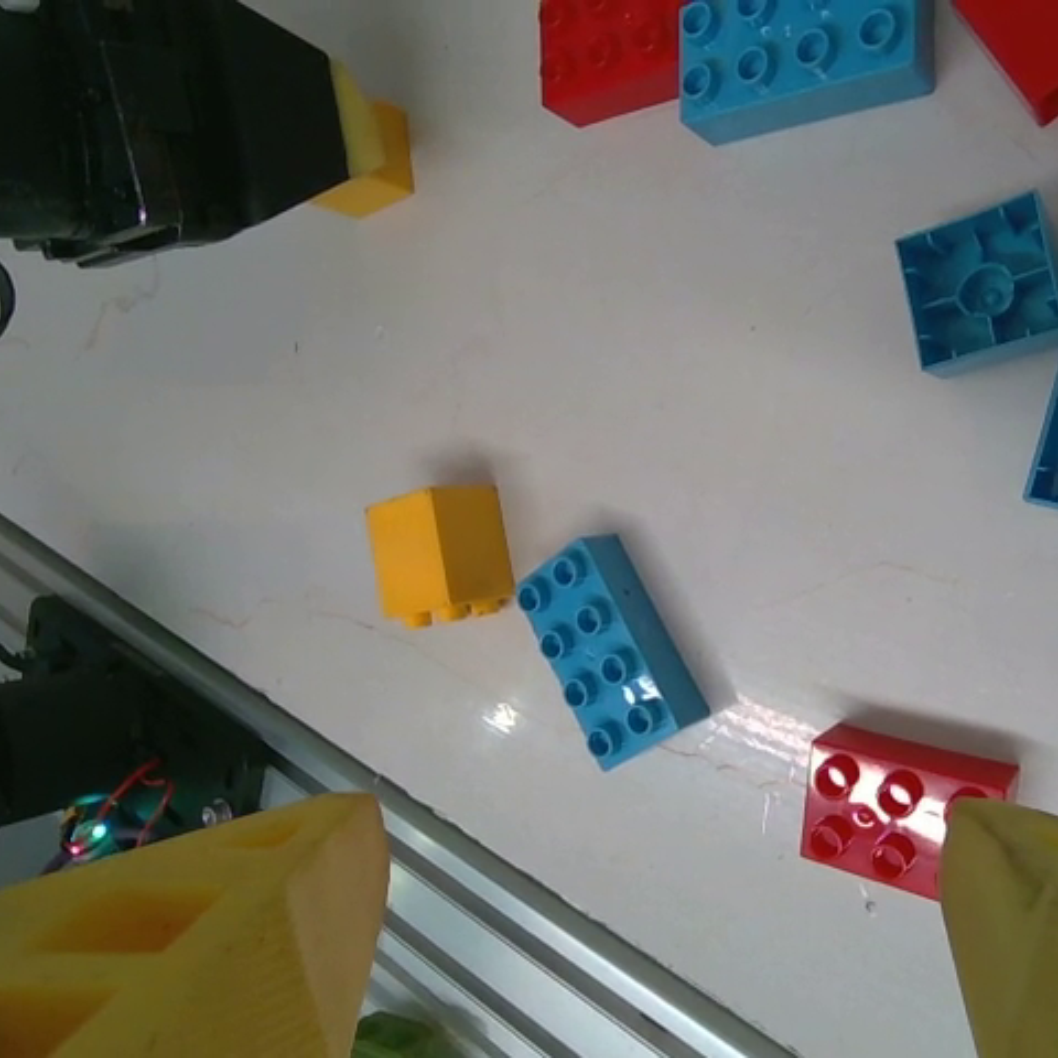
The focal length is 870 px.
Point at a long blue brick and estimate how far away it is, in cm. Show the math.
Pixel: (768, 65)
Opposite edges: (682, 72), (933, 72)
Size in the image = 933 − 682 = 251 px
Real size ≈ 6.4 cm
Depth = focal length × real size ÷ size in the image = 870 × 6.4 ÷ 251 = 22.2 cm
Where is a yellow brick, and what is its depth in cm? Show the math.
Pixel: (395, 181)
Opposite edges: (351, 217), (407, 125)
Size in the image = √((407 − 351)² + (217 − 125)²) = 108 px
Real size ≈ 3.9 cm
Depth = focal length × real size ÷ size in the image = 870 × 3.9 ÷ 108 = 31.4 cm
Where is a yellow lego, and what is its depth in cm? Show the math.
Pixel: (439, 538)
Opposite edges: (428, 491), (453, 621)
Size in the image = √((453 − 428)² + (621 − 491)²) = 132 px
Real size ≈ 4.2 cm
Depth = focal length × real size ÷ size in the image = 870 × 4.2 ÷ 132 = 27.7 cm
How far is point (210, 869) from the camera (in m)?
0.073
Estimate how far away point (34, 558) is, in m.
0.477
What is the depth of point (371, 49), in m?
0.323
